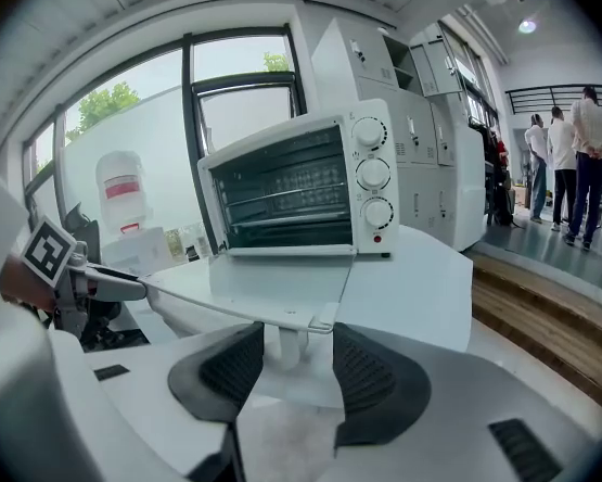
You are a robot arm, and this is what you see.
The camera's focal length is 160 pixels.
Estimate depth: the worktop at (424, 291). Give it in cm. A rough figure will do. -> 19 centimetres.
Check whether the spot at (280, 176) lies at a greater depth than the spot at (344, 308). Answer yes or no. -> Yes.
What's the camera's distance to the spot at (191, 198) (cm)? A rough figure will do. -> 118 centimetres.
